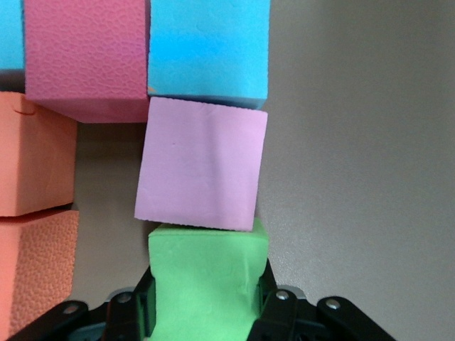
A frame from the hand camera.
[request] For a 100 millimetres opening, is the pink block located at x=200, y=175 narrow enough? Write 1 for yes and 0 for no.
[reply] 1
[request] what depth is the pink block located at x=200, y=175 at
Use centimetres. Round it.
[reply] About 14 centimetres.
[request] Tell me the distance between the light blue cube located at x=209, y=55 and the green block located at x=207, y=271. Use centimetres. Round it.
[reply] About 11 centimetres.
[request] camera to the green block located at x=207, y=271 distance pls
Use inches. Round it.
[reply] About 5 inches.
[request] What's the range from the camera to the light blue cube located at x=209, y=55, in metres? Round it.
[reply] About 0.14 metres.
